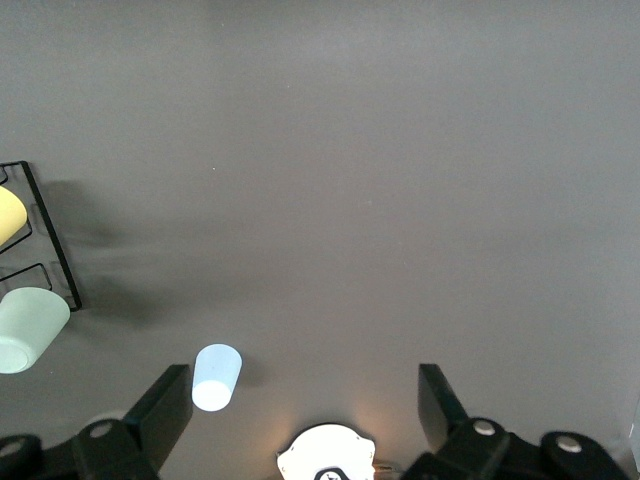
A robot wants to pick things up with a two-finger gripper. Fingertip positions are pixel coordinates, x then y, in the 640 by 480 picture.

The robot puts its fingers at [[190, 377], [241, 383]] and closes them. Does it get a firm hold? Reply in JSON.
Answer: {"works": true}

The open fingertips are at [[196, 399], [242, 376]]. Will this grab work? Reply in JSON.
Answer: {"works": true}

